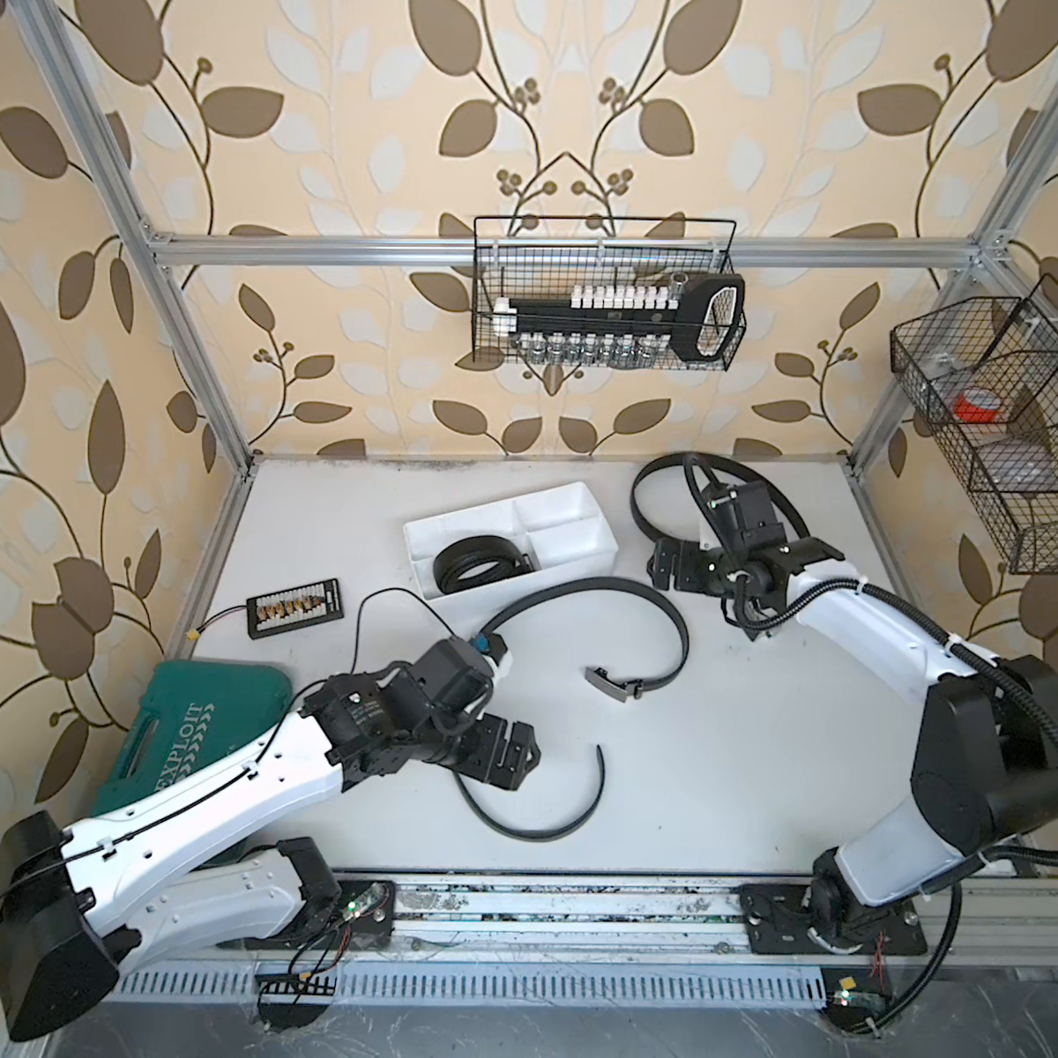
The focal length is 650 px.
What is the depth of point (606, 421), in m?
1.199
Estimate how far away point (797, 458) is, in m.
1.246
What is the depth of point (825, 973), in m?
0.720
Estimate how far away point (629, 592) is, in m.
1.028
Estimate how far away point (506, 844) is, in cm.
80.7
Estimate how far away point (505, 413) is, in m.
1.186
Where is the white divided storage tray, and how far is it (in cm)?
(562, 527), 104.5 cm
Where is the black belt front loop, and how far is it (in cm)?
(455, 566), 95.2 cm
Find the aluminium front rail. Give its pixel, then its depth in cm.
(379, 923), 74.5 cm
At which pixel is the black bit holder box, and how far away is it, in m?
(298, 607), 1.003 m
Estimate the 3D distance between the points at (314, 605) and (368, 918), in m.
0.444
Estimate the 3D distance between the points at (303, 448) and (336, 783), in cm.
86.2
